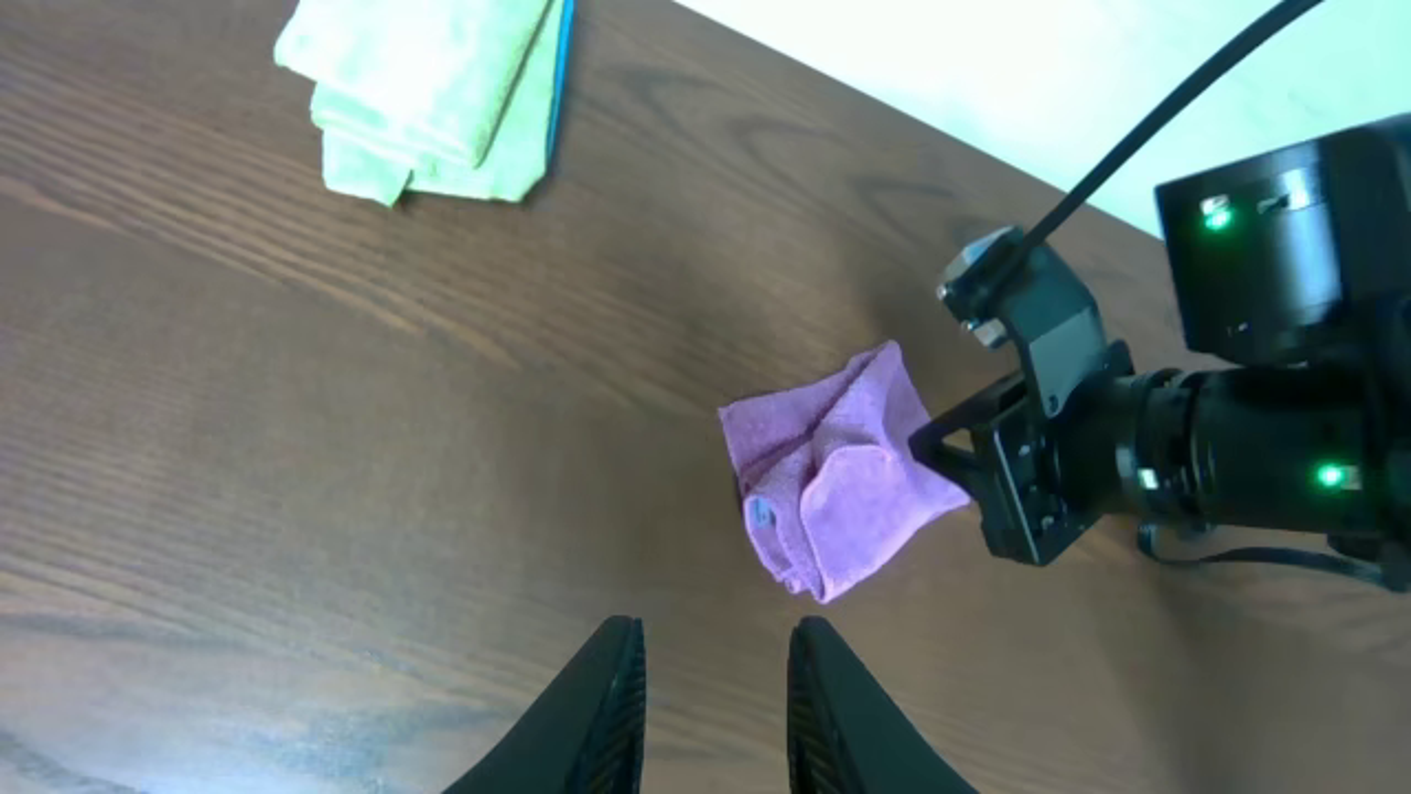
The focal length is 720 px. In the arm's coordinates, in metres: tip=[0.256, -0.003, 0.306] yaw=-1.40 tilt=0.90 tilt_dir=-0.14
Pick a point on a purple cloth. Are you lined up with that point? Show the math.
Purple cloth: pixel (841, 495)
Spot straight below the gripper: (488, 677)
Error right in the picture ≈ 0.195 m
Error up in the picture ≈ 0.107 m
Picture right, in the arm's axes = (cos(yaw), sin(yaw)) = (cos(-1.40), sin(-1.40)) = (0.170, -0.985)
Picture up, in the arm's axes = (-sin(yaw), cos(yaw)) = (0.985, 0.170)
Move = error right × picture right + error up × picture up = 0.195 × (0.170, -0.985) + 0.107 × (0.985, 0.170) = (0.139, -0.174) m
Target = tip + move = (0.256, -0.003) + (0.139, -0.174) = (0.395, -0.177) m
Length of the move = √(0.139² + (-0.174)²) = 0.223 m
Lined up (within 0.02 m)? 0.223 ≥ 0.02, so no
